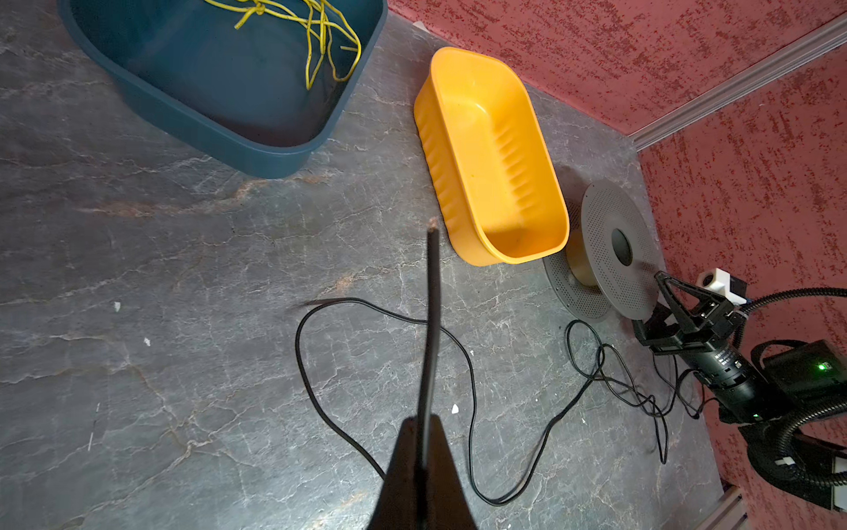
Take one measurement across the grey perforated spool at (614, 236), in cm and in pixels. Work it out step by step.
Real size ≈ 19.9 cm
Edge pixels: (591, 184), (649, 315)
Apparent size = sqrt((649 - 591)^2 + (315 - 184)^2) = 143 px
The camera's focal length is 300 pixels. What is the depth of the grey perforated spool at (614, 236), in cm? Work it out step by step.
Depth = focal length * real size / apparent size = 300 * 19.9 / 143 = 41.7 cm
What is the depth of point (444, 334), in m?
0.33
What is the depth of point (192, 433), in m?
0.21
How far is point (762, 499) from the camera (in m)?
0.56
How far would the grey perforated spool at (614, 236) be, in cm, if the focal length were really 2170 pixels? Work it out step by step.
Depth = focal length * real size / apparent size = 2170 * 19.9 / 143 = 302.0 cm
